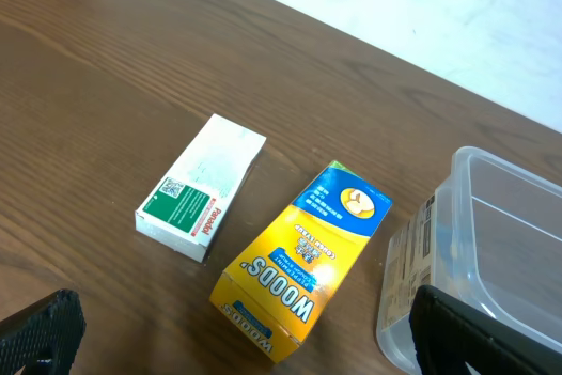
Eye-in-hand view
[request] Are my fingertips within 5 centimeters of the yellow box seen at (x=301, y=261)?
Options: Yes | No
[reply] No
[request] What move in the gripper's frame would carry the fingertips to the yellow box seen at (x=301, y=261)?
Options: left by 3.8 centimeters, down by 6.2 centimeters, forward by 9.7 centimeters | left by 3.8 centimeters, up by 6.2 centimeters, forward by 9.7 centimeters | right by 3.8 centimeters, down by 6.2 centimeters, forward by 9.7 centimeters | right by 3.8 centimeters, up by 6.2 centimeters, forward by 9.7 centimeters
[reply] right by 3.8 centimeters, down by 6.2 centimeters, forward by 9.7 centimeters
